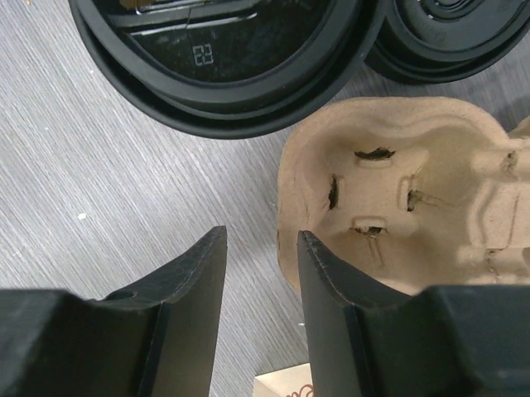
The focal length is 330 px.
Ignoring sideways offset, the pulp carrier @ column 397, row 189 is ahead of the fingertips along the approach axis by 1.8 inches.
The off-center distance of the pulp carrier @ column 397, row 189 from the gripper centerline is 3.2 inches to the right.
